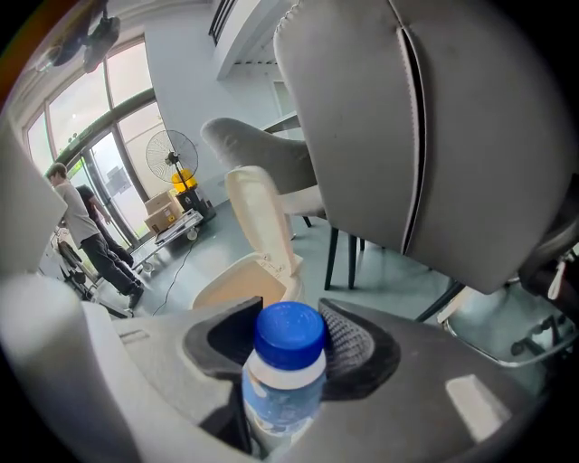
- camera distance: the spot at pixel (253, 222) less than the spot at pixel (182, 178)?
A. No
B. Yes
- B. Yes
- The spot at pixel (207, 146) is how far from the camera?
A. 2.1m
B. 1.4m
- A. 2.1m
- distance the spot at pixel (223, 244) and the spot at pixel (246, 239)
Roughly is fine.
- 0.3m
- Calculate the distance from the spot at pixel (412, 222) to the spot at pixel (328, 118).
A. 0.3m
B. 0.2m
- B. 0.2m
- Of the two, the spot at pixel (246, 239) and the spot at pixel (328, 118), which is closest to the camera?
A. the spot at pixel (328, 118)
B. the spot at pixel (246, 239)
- A. the spot at pixel (328, 118)
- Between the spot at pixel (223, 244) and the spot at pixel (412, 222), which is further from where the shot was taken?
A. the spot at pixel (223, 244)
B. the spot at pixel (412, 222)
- A. the spot at pixel (223, 244)
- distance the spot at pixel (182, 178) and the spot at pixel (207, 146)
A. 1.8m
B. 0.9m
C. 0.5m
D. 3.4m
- B. 0.9m
